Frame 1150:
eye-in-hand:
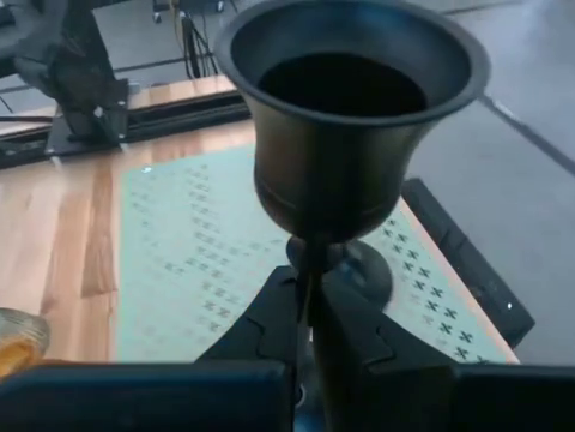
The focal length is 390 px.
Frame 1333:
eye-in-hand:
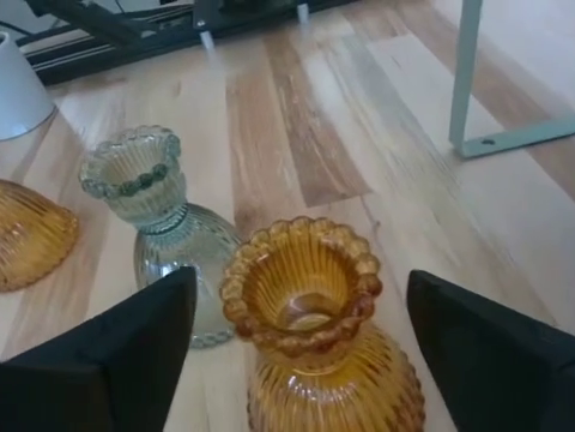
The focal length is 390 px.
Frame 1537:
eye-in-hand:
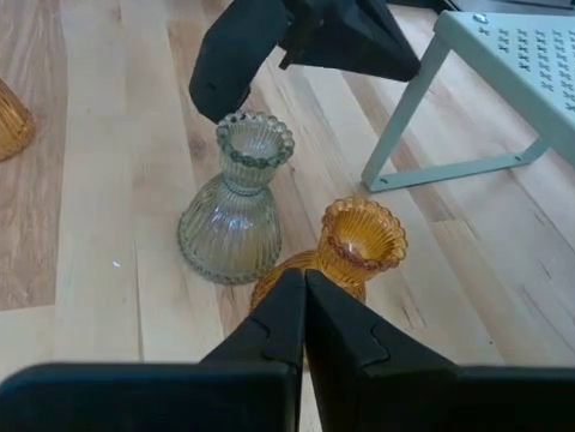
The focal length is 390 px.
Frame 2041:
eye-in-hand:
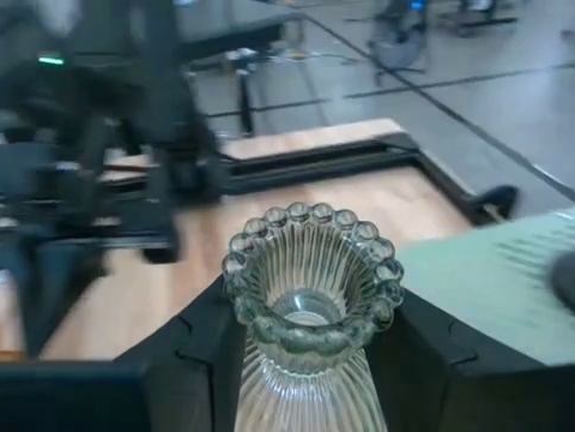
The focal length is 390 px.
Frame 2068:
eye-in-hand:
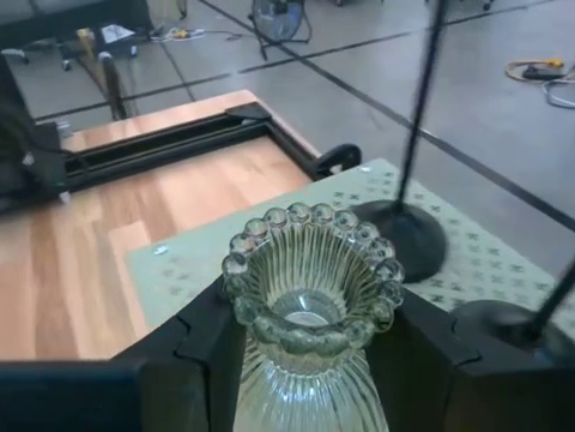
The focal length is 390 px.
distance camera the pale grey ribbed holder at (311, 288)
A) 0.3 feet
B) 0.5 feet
A
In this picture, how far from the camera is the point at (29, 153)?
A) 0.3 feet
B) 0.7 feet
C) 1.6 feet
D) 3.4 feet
C
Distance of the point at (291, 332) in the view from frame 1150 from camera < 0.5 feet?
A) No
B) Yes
B
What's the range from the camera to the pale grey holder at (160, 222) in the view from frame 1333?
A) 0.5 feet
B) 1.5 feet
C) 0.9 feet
A
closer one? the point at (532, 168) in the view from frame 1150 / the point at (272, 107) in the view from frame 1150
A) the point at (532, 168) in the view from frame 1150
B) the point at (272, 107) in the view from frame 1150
B
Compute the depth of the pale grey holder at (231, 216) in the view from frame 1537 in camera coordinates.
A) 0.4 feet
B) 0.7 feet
B
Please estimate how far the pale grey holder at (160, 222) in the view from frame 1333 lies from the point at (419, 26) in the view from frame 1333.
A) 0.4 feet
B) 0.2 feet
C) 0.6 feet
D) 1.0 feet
D
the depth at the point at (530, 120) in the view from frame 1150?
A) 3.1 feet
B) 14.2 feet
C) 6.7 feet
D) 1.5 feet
C
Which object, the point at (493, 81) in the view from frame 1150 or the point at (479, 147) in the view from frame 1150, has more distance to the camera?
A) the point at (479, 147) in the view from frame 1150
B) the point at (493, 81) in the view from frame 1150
B
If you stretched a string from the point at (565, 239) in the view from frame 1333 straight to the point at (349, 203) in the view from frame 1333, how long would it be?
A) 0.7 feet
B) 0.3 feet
B
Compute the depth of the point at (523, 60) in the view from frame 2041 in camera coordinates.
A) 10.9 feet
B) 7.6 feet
A
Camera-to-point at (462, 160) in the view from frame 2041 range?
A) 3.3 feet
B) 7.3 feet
B
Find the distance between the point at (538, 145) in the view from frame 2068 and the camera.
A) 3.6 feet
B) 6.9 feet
B
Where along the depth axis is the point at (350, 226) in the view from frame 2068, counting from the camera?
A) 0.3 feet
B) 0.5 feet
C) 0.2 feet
A
